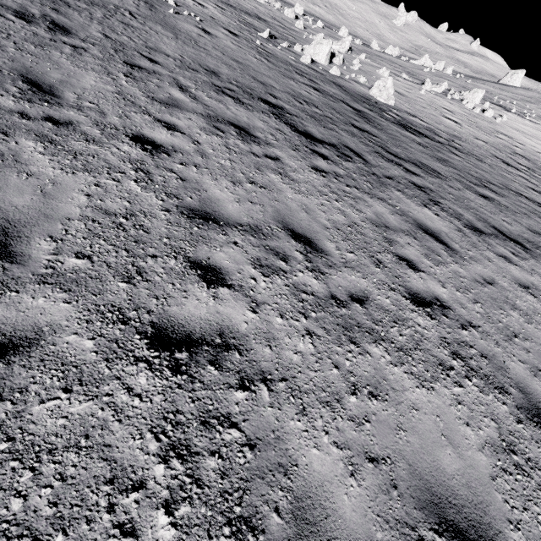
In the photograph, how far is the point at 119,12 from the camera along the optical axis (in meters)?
10.3

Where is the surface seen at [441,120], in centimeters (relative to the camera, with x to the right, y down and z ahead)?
(1218, -1068, 1925)

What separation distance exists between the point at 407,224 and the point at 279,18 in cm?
3338

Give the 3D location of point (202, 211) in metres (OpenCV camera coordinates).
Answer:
(-1.09, -0.94, 4.33)

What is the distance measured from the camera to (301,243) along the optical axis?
4.69 metres

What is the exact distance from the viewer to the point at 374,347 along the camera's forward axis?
370cm

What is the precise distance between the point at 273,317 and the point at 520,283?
698 cm

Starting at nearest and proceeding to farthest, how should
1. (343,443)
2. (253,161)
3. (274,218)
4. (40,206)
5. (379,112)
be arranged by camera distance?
1. (343,443)
2. (40,206)
3. (274,218)
4. (253,161)
5. (379,112)

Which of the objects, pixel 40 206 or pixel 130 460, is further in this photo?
pixel 40 206

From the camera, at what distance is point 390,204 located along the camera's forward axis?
23.5 ft

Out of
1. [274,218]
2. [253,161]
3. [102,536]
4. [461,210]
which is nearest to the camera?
[102,536]

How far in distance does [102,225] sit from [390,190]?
287 inches

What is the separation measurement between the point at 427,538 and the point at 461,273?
16.7 ft

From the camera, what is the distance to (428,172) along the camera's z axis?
10.5 metres

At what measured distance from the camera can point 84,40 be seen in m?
7.36

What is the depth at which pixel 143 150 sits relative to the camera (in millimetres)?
4902

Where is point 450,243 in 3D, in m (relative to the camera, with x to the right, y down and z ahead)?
(4.55, -0.70, 6.86)

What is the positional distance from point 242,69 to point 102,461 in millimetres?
13052

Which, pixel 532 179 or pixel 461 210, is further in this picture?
pixel 532 179

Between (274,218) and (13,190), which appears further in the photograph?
(274,218)

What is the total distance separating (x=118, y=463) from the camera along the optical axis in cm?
206

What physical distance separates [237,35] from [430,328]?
60.7ft

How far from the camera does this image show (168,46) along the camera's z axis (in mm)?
9531
